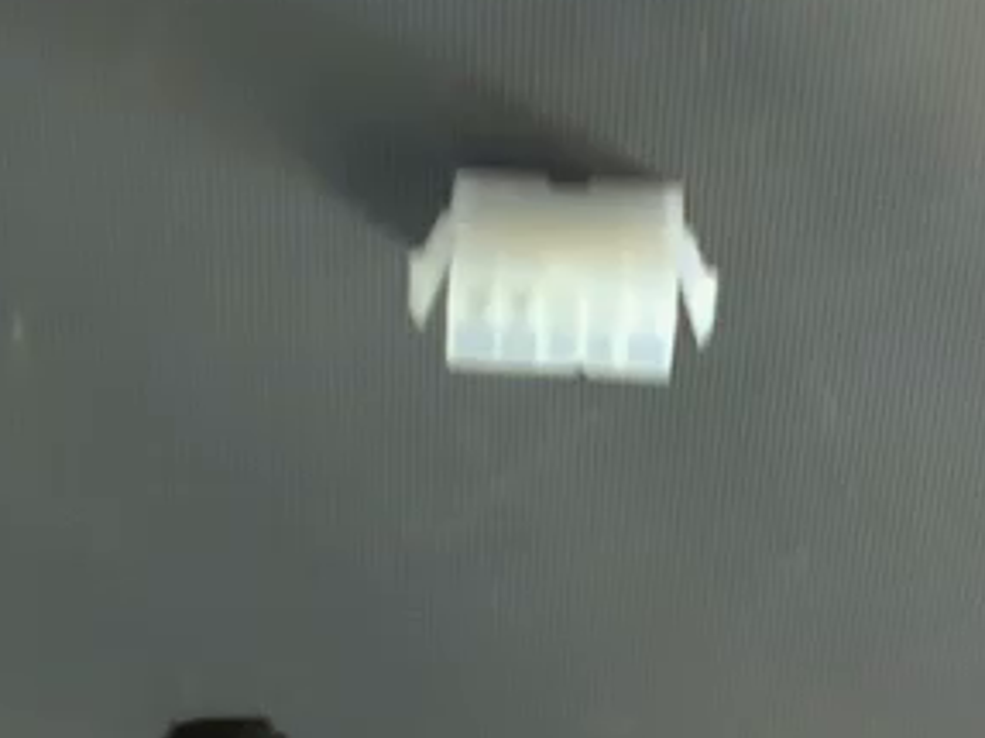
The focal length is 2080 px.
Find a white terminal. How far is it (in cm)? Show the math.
Position in the image: (571, 279)
Endpoints: (409, 267), (714, 286)
Size in pixels = √((714 − 409)² + (286 − 267)²) = 306 px
Real size ≈ 3.1 cm
Distance = focal length × real size ÷ size in pixels = 2080 × 3.1 ÷ 306 = 21.1 cm
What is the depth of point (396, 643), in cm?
24.6
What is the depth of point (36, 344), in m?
0.227
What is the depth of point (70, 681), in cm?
24.7
